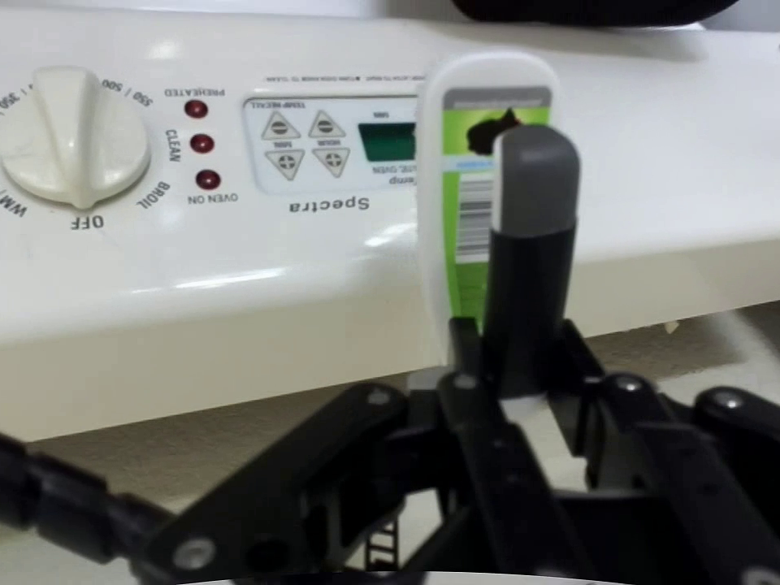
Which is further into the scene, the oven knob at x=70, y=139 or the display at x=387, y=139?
display

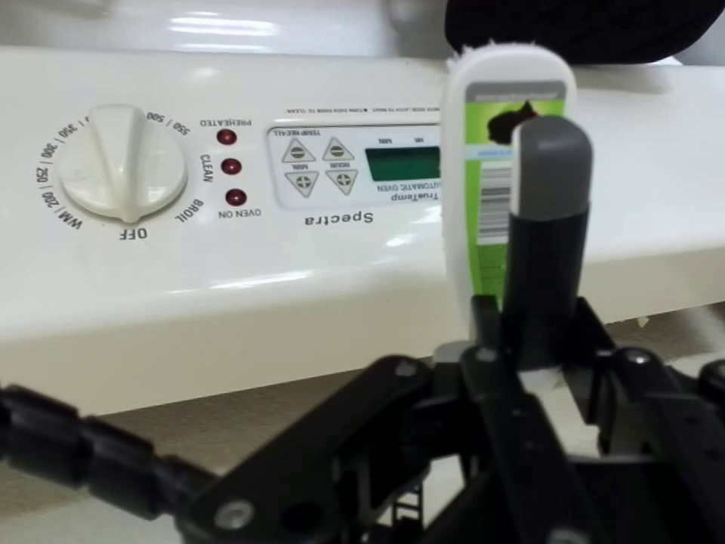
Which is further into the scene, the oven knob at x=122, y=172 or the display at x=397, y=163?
display

